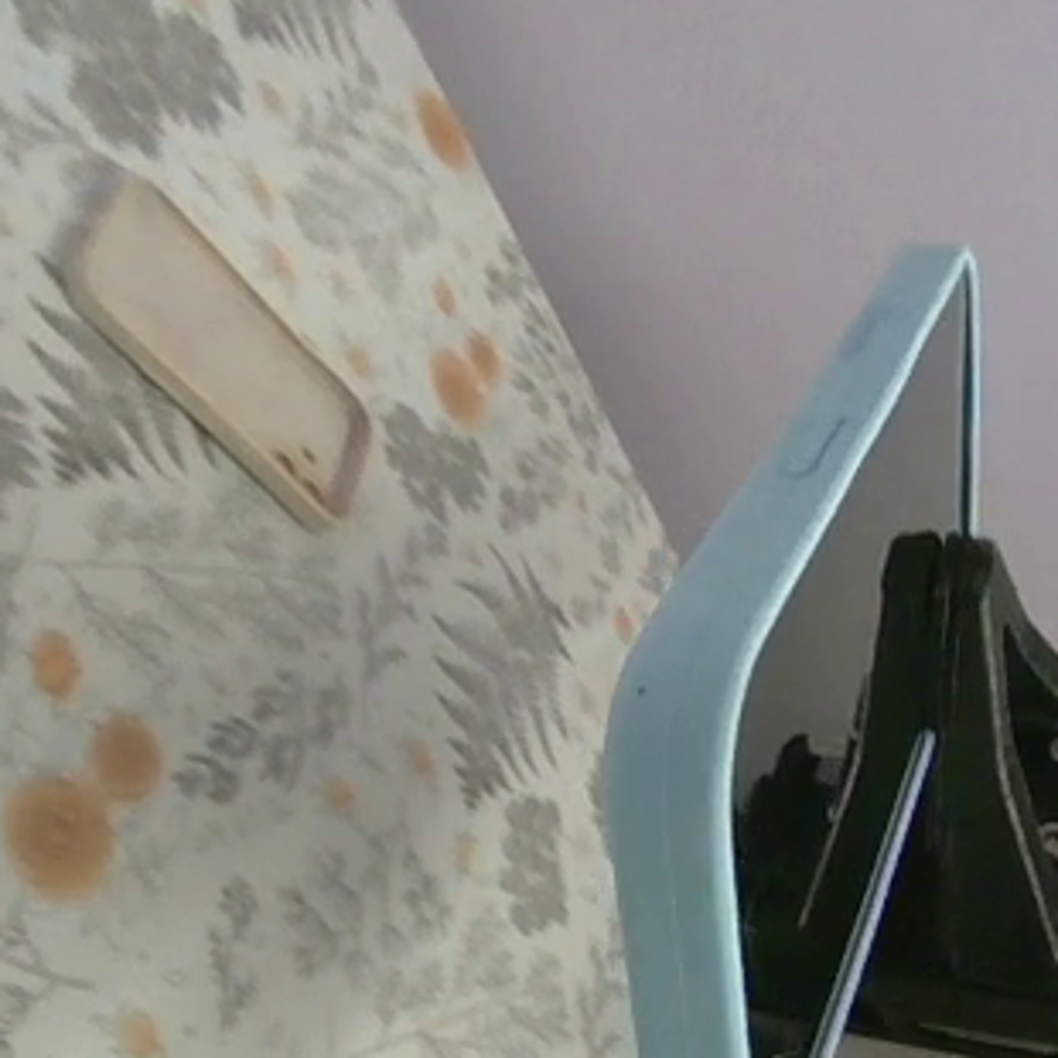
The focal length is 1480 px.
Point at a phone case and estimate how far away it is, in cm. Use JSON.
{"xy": [165, 298], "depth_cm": 57.4}
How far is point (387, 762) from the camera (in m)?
0.60
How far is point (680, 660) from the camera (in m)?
0.14
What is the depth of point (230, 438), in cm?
57.3
